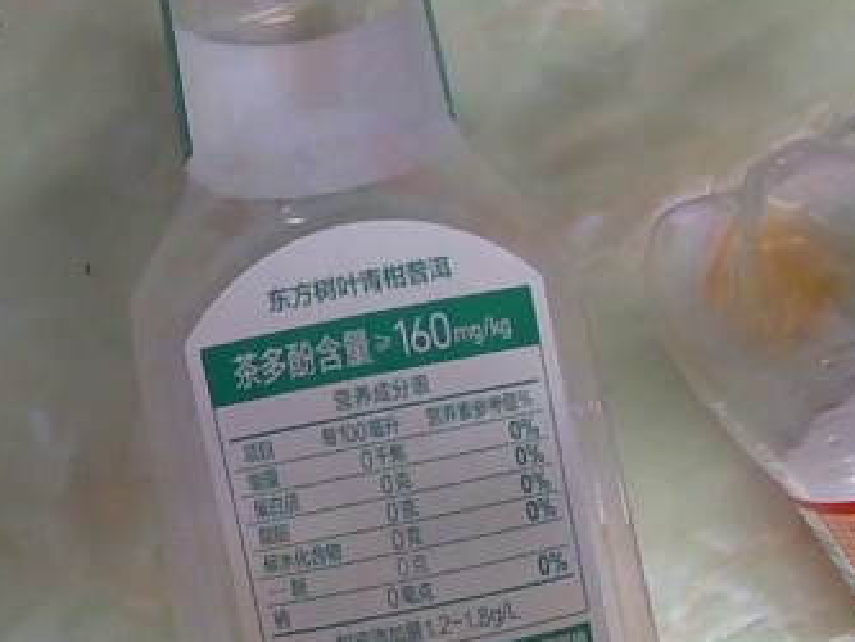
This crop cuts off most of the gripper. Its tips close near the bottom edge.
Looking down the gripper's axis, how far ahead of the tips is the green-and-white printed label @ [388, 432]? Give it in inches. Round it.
About 1 inch
